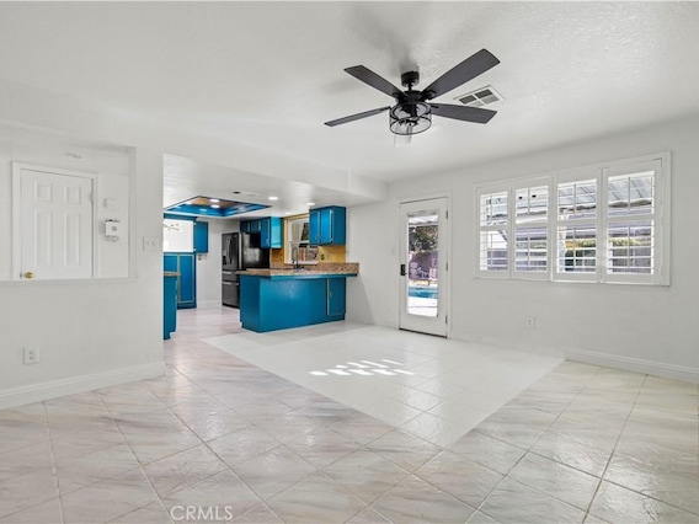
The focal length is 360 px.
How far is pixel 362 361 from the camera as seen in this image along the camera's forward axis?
162 inches

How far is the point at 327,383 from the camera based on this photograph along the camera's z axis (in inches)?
132

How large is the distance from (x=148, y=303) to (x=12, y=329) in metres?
0.98

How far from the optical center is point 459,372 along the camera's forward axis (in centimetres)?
375

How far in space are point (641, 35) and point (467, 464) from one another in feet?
8.97

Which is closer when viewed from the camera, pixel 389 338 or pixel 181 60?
pixel 181 60

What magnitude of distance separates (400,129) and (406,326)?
3.85 m

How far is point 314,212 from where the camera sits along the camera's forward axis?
23.7 feet

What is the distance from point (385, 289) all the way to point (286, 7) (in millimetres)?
4809

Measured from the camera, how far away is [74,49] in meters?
2.26

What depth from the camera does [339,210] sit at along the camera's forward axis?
22.7ft

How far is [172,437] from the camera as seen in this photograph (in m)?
2.26

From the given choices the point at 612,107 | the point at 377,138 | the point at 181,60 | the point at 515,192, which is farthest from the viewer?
the point at 515,192

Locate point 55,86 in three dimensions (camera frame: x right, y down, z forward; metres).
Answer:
(-2.29, -1.37, 2.71)

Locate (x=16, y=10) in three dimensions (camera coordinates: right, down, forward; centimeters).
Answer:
(-182, -138, 189)

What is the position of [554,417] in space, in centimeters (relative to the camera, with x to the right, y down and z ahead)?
(149, 114, 270)

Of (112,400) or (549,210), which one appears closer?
(112,400)

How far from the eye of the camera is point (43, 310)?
2.84 m

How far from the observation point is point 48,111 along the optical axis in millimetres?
2782

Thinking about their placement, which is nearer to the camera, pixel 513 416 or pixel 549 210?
pixel 513 416

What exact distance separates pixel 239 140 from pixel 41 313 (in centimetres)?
247

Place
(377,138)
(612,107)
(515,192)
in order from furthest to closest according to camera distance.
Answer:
(515,192), (377,138), (612,107)

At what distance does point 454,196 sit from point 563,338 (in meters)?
2.32
